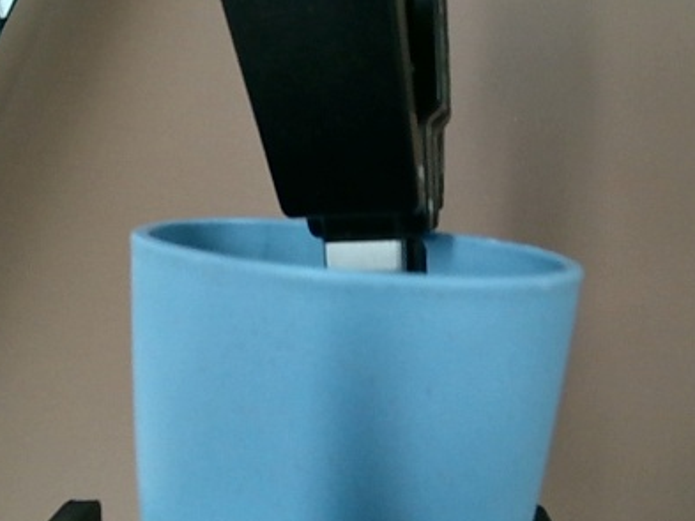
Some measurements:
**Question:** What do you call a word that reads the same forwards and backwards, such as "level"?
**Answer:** It is called a palindrome.

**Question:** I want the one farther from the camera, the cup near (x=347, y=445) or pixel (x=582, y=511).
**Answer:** pixel (x=582, y=511)

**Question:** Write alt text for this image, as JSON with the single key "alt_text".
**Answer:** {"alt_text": "A black mechanical part reaching into a light blue cup against a plain brownish background."}

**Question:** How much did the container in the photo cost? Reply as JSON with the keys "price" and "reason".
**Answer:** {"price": null, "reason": "The photo shows no price, so the cost can't be told from it."}

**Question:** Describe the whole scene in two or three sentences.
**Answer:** A light blue, cup-like container with a wide round rim fills much of the view. A black mechanical part with a small white section at its end reaches down into the opening. Behind them is a plain brownish surface with soft shadows.

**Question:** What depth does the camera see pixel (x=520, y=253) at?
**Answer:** ~17.4 cm

